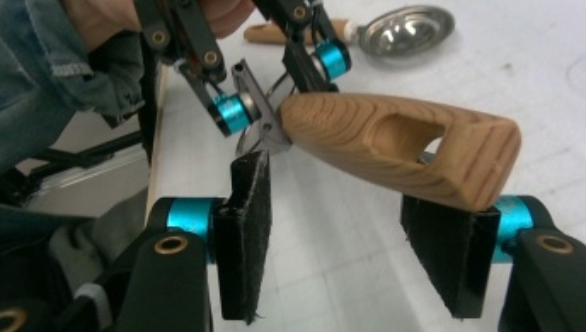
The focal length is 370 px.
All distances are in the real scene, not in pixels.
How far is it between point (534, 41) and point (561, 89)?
0.06 meters

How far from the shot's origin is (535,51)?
0.25 metres

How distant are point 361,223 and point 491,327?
7.5 cm

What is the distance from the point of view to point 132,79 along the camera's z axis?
283 mm

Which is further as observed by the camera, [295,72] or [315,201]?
[315,201]

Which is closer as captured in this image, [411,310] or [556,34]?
[411,310]

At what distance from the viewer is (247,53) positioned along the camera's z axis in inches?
14.48

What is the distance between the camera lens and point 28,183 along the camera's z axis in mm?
1484

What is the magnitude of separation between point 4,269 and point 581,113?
0.45 metres

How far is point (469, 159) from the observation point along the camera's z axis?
6.2cm

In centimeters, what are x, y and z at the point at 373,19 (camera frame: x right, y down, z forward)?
(6.9, -12.5, 31.3)

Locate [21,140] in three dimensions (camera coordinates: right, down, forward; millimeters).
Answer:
(-224, -21, 307)

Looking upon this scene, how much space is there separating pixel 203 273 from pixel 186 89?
1.048 ft

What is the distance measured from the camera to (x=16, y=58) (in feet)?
0.86

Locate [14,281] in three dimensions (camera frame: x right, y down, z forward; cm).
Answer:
(-22.8, 9.5, 30.6)

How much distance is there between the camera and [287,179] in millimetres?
235

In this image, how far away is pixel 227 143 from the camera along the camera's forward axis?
0.28 metres

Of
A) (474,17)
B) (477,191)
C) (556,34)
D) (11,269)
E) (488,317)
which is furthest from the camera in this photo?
(11,269)

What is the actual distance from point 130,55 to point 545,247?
29.6 cm

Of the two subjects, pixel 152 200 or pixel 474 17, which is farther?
pixel 474 17

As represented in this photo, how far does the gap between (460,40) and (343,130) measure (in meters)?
0.24

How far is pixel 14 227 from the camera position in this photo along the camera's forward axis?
35.3 cm

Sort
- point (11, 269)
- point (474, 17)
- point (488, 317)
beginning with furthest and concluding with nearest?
1. point (11, 269)
2. point (474, 17)
3. point (488, 317)
